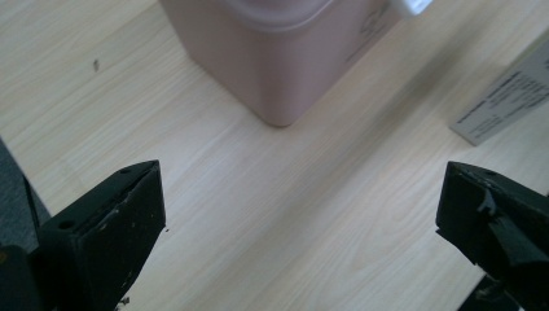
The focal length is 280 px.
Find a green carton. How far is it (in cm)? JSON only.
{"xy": [512, 96], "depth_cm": 18.9}
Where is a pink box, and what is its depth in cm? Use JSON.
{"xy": [279, 58], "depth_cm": 15.9}
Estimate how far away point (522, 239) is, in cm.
6.3
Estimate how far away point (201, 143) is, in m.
0.257
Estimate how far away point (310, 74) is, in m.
0.196
